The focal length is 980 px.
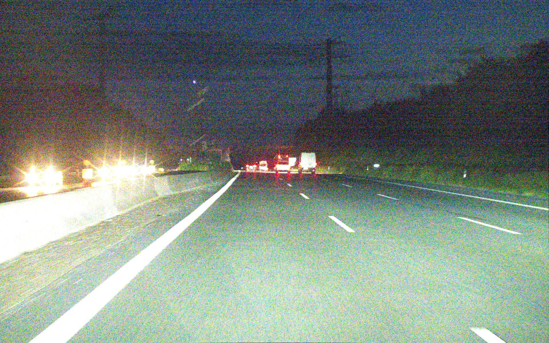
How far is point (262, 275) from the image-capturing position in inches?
498

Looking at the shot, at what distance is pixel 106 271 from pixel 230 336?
4.83 metres

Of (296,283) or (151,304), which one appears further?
(296,283)

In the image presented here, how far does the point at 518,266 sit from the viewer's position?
14.1 metres

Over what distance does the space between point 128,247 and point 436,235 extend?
6.72 m

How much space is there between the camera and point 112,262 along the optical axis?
13909 millimetres

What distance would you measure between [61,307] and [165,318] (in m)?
1.19

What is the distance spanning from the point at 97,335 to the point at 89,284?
3.29m

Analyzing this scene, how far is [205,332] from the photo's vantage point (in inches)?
336

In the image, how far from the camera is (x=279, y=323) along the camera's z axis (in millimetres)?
9154

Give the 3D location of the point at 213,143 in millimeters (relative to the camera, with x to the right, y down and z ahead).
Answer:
(-4734, -1946, 78250)

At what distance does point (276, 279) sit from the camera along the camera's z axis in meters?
12.4

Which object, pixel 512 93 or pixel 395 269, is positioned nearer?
pixel 395 269

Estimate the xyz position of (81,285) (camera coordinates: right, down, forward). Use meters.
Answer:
(-2.26, 1.37, 11.58)

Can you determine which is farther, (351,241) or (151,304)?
(351,241)

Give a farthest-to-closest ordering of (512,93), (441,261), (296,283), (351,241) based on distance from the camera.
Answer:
1. (512,93)
2. (351,241)
3. (441,261)
4. (296,283)

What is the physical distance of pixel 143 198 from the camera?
31.1 metres

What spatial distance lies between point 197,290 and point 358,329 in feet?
9.59

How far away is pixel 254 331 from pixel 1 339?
2.15 meters

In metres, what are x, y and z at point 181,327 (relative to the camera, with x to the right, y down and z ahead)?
(-0.81, 1.41, 8.72)

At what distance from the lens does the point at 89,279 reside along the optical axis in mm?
12008

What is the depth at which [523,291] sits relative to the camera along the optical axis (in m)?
11.5

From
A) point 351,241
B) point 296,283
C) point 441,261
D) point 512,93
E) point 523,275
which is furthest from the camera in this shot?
point 512,93
